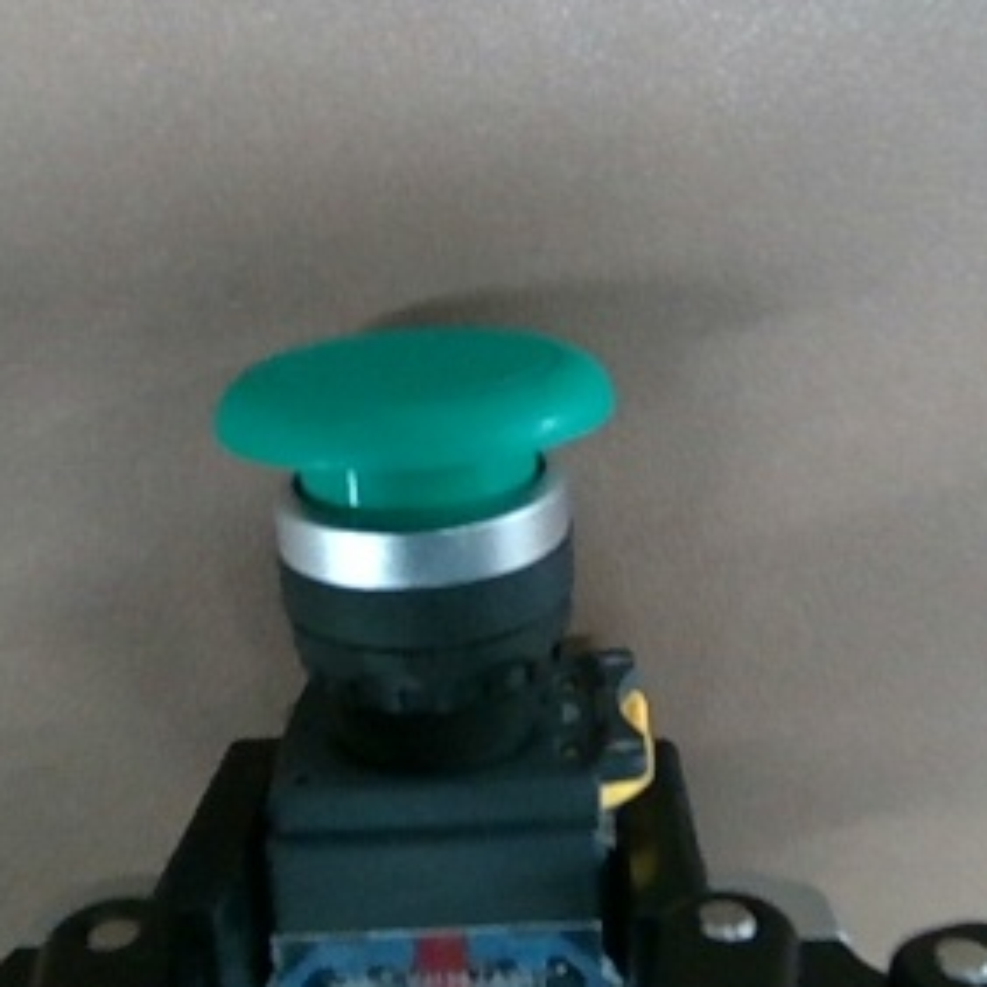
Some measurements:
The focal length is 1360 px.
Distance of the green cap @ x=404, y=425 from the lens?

about 12.6 cm

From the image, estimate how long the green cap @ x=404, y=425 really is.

about 3.7 cm

